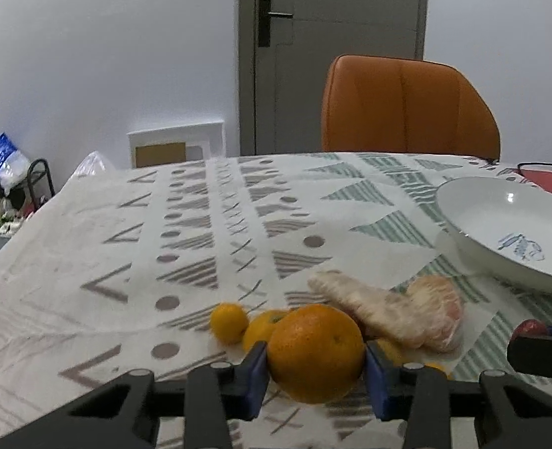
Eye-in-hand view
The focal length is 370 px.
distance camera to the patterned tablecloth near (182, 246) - 0.32 m
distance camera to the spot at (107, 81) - 1.50 m
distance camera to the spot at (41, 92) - 1.45 m
